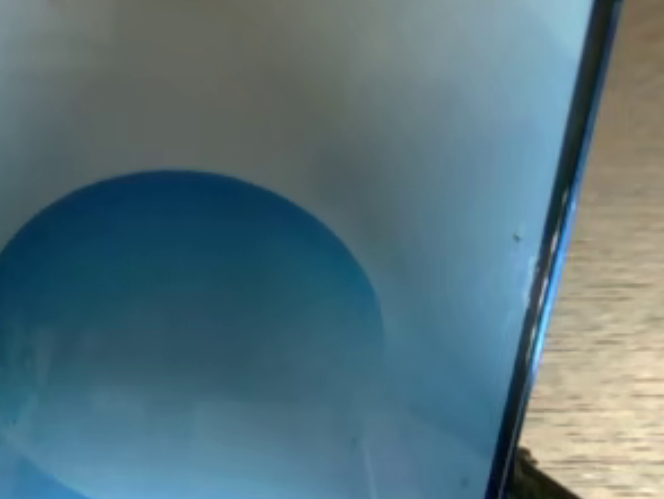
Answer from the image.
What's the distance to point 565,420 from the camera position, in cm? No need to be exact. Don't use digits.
seventeen centimetres

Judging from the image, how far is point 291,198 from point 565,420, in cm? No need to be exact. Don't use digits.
twelve centimetres

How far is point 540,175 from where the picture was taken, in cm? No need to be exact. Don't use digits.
seven centimetres

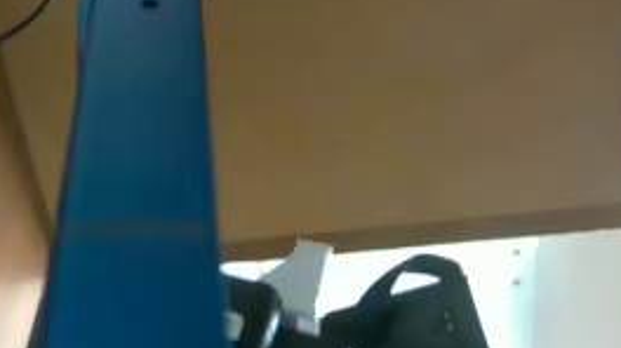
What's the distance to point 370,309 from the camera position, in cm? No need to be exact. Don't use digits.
thirty centimetres

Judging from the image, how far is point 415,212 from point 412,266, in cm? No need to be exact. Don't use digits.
seventy-six centimetres

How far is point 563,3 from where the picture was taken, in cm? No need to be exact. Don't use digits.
ninety-four centimetres

